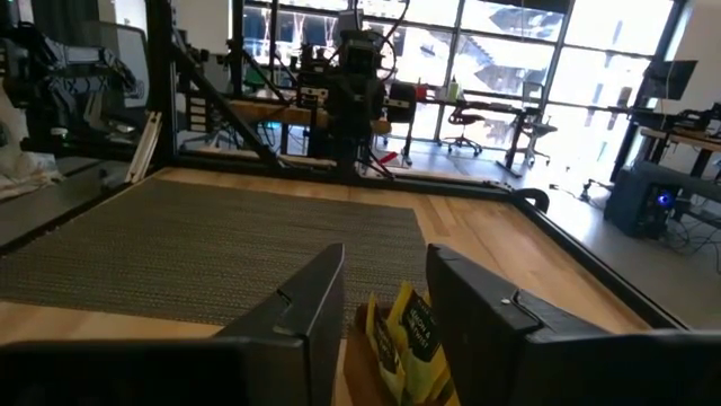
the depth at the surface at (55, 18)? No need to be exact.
The surface at (55, 18) sits about 247 centimetres away.
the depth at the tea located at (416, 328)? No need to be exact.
The tea located at (416, 328) sits about 25 centimetres away.
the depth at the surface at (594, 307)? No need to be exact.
The surface at (594, 307) sits about 44 centimetres away.
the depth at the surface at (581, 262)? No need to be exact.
The surface at (581, 262) sits about 55 centimetres away.
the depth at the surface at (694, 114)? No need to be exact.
The surface at (694, 114) sits about 299 centimetres away.
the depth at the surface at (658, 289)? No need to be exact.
The surface at (658, 289) sits about 230 centimetres away.
